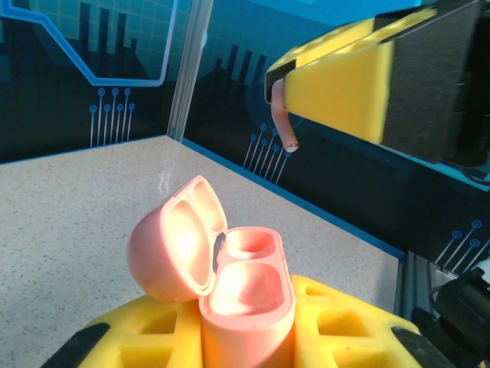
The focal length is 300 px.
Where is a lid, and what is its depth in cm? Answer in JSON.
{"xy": [171, 254], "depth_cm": 5.5}
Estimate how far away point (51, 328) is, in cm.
31.6
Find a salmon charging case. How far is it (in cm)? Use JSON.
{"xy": [240, 284], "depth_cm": 7.4}
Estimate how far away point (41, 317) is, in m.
0.323
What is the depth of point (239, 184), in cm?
75.6
